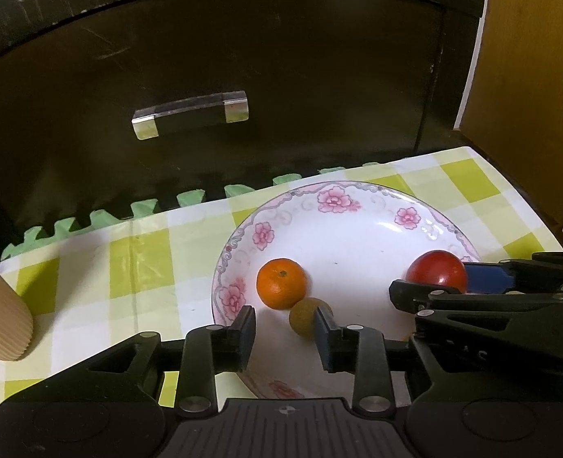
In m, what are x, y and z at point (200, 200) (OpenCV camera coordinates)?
(-0.074, -0.027, 0.274)

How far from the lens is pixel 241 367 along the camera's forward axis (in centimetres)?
10.5

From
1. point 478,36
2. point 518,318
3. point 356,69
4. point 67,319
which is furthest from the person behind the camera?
point 478,36

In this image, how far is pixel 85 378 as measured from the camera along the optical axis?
61 mm

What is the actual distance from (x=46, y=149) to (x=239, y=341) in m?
0.245

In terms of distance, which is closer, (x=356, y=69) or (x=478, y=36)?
(x=356, y=69)

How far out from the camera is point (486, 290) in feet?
0.510

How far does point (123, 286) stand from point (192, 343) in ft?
0.501

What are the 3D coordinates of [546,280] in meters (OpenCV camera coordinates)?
(0.145, 0.026, 0.118)

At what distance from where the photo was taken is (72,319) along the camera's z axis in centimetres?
19.0

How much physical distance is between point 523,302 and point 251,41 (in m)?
0.235

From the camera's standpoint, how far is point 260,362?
0.161m

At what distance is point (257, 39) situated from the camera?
20.0 cm

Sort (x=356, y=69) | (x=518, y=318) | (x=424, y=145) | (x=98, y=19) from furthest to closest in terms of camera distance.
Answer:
(x=424, y=145)
(x=356, y=69)
(x=98, y=19)
(x=518, y=318)

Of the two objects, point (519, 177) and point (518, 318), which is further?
point (519, 177)

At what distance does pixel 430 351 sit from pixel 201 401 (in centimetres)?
6.9

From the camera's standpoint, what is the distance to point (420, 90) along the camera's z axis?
0.258 meters

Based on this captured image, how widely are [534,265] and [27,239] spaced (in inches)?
16.93

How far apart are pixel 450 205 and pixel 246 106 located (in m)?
0.210

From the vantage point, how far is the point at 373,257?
222 millimetres

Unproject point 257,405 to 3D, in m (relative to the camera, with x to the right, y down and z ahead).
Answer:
(-0.005, 0.039, 0.059)

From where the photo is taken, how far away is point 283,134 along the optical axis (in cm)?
26.6

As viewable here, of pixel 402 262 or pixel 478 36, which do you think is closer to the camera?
pixel 402 262
